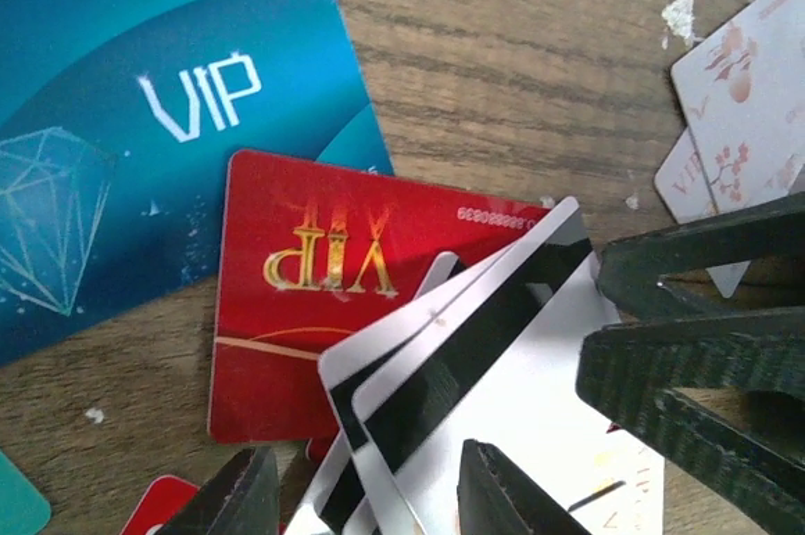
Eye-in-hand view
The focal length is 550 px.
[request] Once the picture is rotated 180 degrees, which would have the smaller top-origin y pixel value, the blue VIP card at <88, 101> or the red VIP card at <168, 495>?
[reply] the red VIP card
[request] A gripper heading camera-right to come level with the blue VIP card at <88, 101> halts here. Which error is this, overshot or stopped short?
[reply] overshot
